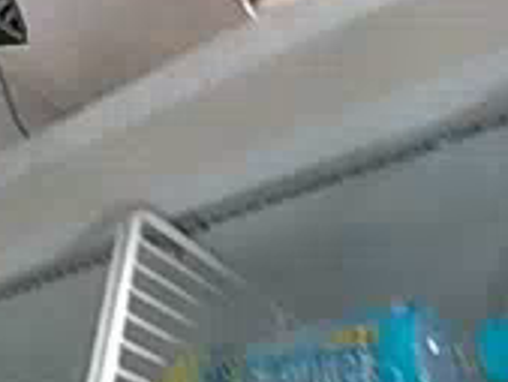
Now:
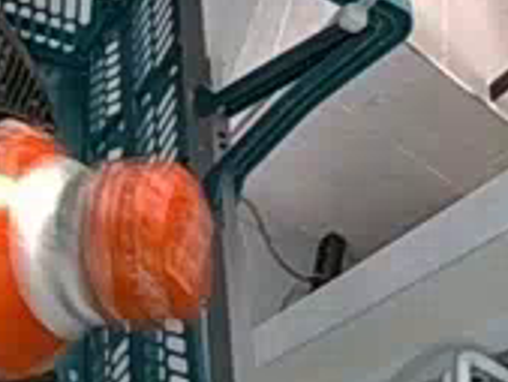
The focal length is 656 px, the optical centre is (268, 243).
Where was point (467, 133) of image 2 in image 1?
[222, 30]
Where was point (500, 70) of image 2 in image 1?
out of view
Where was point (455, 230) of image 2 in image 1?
[140, 99]
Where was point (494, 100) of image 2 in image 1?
[251, 4]
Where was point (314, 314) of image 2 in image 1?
[17, 163]
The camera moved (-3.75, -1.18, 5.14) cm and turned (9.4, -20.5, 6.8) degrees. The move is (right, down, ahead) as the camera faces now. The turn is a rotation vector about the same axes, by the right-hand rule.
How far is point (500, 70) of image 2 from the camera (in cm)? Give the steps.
In image 1: out of view, so can't triangulate
Depth by eye ≈ 131.2 cm
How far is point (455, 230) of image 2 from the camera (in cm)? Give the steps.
In image 1: (140, 99)
Lens distortion: small
Without the rotation = (140, 99) rotated by (-9.4, 20.5, -6.8) degrees = (368, 212)
Shift in x = 368 - 455 = -87 px
Pixels from centre = 368 - 268 = 100 px
Depth = (focal length · move right - pixels from centre · move ahead) / shift = (656 · (-3.75) - 100 · 5.14) / (-87) = (-2460 - 514) / (-87) = -2974 / (-87) = 34.2 cm
